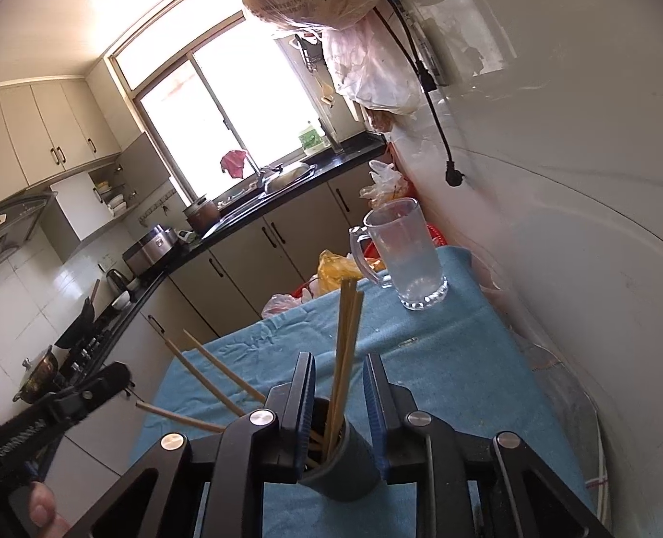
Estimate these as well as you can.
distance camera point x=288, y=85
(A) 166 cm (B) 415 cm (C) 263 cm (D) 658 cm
A
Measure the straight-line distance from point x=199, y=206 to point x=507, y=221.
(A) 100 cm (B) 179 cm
B
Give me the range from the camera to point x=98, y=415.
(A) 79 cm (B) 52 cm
A
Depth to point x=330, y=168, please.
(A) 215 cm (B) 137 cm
B
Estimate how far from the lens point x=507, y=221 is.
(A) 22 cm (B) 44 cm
B
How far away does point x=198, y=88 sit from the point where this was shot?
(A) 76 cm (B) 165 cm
B
